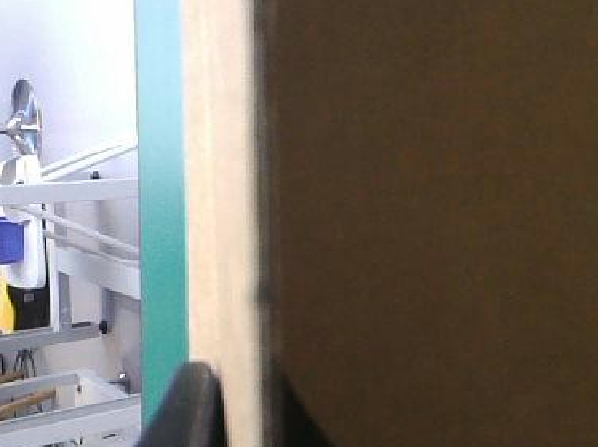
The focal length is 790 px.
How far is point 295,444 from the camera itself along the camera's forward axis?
0.09 m

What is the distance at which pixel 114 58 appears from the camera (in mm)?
3033

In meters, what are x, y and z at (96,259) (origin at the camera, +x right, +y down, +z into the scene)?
(-0.847, 0.152, 3.255)

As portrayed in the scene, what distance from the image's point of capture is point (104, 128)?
314.2 cm

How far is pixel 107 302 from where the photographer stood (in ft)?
11.00

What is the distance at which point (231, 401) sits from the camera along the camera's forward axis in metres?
0.10

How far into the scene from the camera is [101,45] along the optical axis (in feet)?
10.21

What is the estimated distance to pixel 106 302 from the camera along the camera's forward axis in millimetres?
3368

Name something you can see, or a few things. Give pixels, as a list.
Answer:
- box [485,187]

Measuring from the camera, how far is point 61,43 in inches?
134.54
